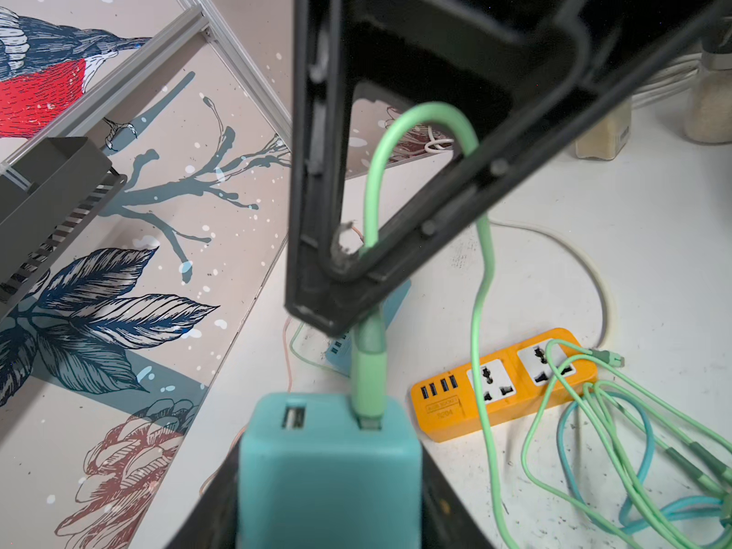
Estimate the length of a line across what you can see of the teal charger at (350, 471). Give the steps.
Actual size ≈ 3.8 cm
Opposite edges: (238, 470), (421, 472)
Apparent size = √((421 − 238)² + (472 − 470)²) = 183 px
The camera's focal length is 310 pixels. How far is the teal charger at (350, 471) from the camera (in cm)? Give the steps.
Depth = focal length × actual size ÷ apparent size = 310 × 3.8 ÷ 183 = 6.4 cm
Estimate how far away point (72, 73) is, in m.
0.492
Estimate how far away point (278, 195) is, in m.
0.789
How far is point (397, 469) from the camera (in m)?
0.063
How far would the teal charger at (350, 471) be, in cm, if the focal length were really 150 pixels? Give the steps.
Depth = focal length × actual size ÷ apparent size = 150 × 3.8 ÷ 183 = 3.1 cm
